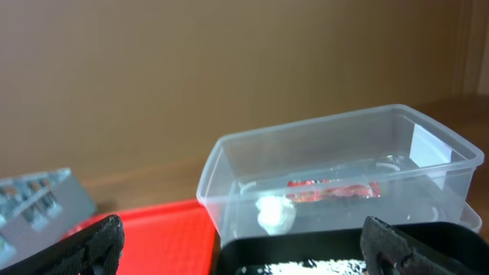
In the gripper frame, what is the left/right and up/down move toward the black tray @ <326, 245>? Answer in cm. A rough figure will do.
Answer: right: 10, down: 16
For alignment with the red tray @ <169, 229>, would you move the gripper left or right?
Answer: left
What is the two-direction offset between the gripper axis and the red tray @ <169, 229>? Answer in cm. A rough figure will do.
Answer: left: 12, down: 24
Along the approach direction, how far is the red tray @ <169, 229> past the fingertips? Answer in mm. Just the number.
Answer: 239
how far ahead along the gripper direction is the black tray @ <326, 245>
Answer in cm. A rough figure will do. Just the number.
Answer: 14
